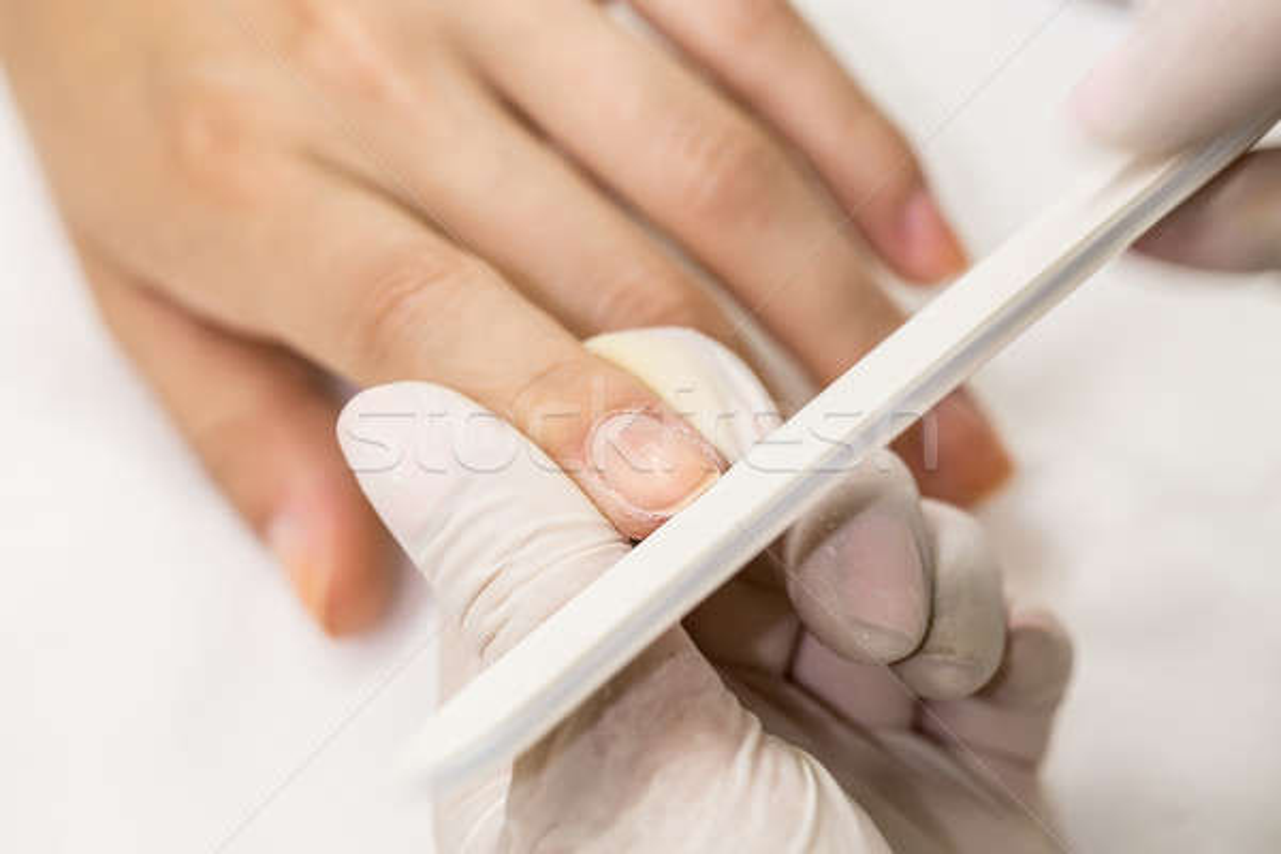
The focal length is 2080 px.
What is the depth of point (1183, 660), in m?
0.290
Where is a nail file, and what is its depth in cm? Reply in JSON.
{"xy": [805, 464], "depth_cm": 22.0}
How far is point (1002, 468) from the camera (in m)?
0.292
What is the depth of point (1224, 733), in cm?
28.9
